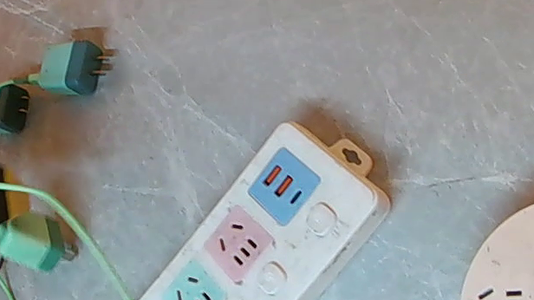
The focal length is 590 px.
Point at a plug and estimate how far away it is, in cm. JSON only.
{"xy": [74, 68], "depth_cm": 46.8}
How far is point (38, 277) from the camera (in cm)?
44.8
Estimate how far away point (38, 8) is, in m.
0.580
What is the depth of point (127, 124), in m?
0.445
